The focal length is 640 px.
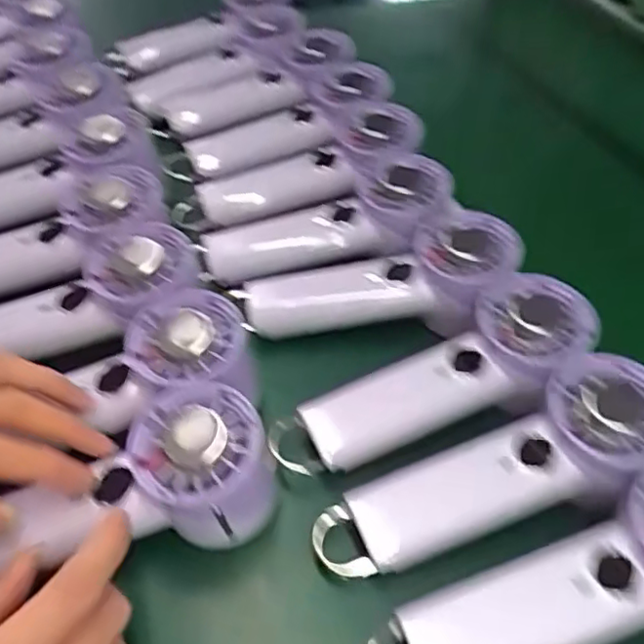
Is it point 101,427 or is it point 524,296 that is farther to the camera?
point 524,296

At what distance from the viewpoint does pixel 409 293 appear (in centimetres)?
40.6

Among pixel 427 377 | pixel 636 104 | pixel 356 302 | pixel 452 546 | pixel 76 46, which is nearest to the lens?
pixel 452 546

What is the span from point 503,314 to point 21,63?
0.45m

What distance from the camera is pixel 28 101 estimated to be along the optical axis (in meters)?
0.51

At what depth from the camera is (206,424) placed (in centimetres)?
30.2

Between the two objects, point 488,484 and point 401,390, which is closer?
point 488,484

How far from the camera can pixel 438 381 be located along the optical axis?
35.9 cm

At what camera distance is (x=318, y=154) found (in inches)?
19.24

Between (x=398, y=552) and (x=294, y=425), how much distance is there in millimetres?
88

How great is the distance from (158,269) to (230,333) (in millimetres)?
65

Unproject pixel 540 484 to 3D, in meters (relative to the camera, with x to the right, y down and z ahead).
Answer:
(0.110, 0.082, 0.322)

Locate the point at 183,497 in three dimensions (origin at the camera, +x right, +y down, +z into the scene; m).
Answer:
(-0.063, 0.079, 0.289)

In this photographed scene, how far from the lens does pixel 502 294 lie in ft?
1.24

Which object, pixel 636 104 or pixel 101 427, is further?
pixel 636 104

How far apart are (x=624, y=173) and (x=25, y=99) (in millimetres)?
673

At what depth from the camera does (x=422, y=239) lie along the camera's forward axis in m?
0.42

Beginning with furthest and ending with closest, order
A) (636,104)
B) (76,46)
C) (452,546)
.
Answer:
(636,104), (76,46), (452,546)

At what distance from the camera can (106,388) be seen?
34.1 cm

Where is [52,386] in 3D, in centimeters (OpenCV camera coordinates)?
(-13.7, 3.3, 32.2)

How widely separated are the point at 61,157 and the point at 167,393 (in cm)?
23.1

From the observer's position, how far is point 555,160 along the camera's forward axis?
0.75 m
